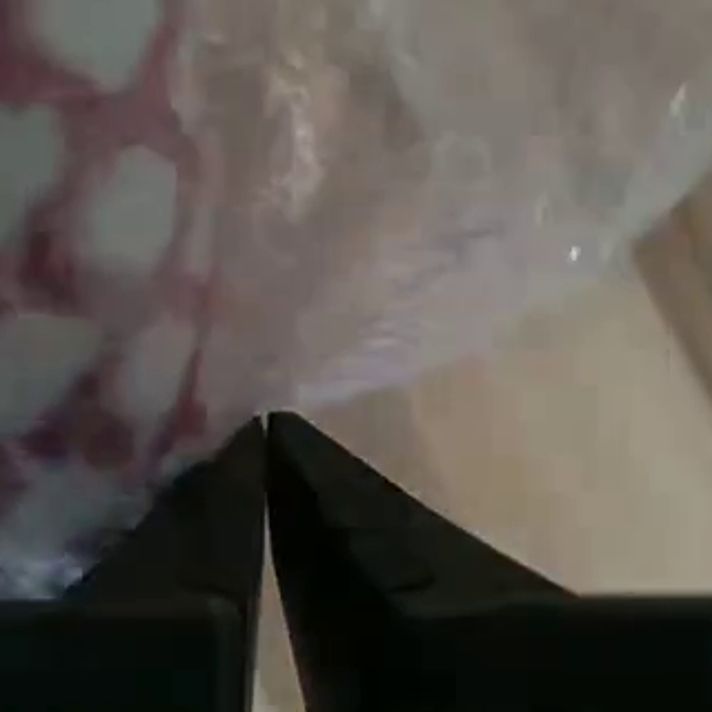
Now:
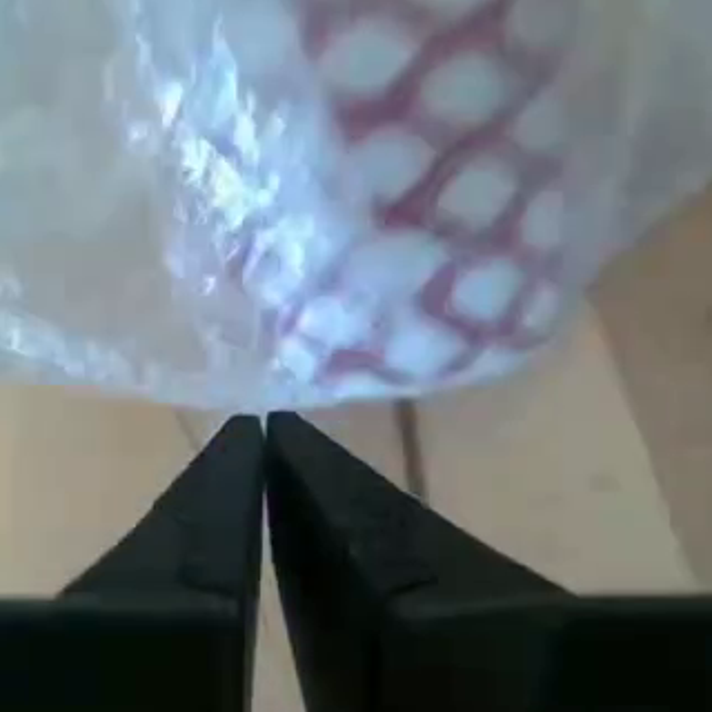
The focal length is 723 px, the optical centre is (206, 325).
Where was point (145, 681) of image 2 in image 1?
on the gripper
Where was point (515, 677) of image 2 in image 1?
on the gripper
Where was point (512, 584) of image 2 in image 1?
on the gripper
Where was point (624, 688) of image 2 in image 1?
on the gripper
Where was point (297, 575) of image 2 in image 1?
on the gripper
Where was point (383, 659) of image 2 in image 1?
on the gripper
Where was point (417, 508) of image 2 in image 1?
on the gripper
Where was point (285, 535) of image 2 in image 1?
on the gripper
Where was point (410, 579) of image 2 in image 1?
on the gripper
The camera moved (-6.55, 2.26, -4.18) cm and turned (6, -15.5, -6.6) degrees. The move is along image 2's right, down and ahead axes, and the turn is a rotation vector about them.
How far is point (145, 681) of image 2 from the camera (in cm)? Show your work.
In image 1: it moves with the camera, so can't triangulate
Depth by eye ~ 3.4 cm
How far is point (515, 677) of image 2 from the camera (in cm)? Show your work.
In image 1: it moves with the camera, so can't triangulate
Depth by eye ~ 4.0 cm
